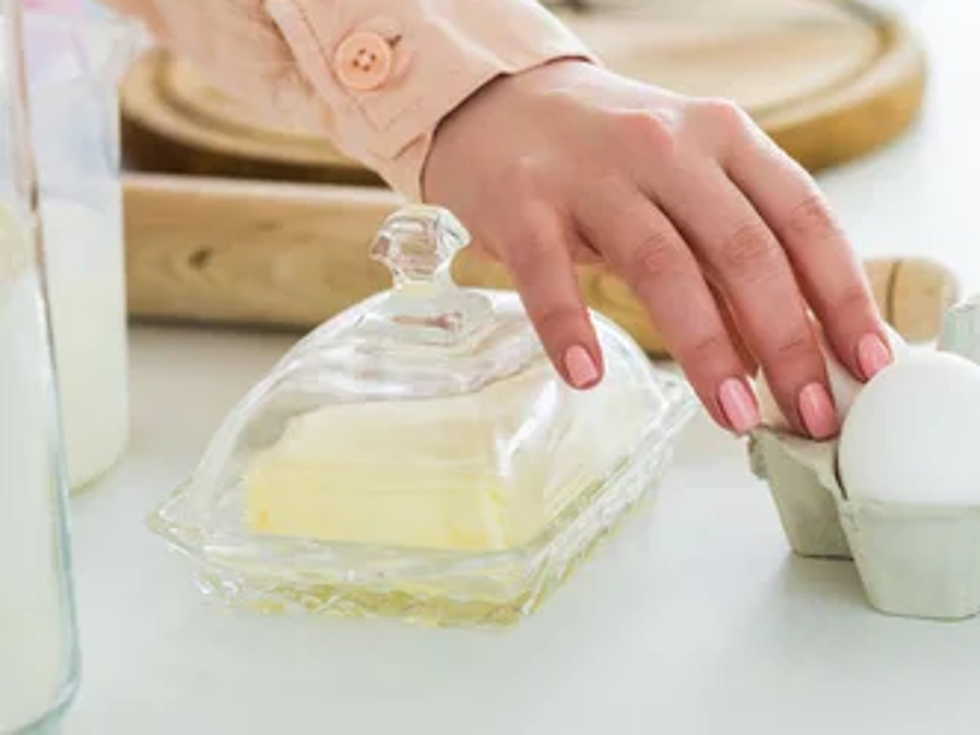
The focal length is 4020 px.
From the camera, how far is the shirt cuff? [inches] Tell me briefly.
Roughly 42.3 in.
